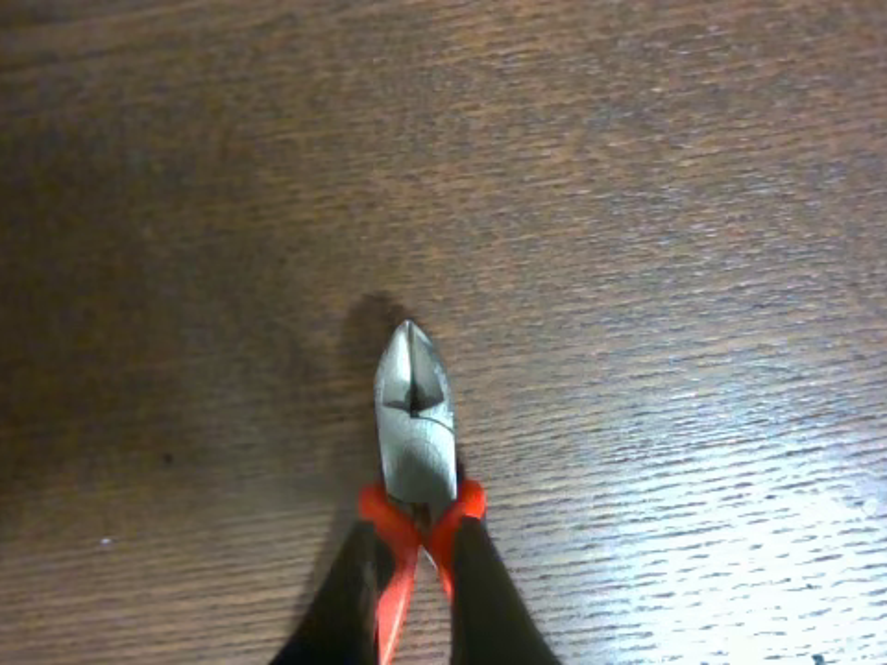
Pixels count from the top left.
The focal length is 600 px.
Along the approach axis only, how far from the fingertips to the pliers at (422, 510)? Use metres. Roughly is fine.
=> 0.01 metres
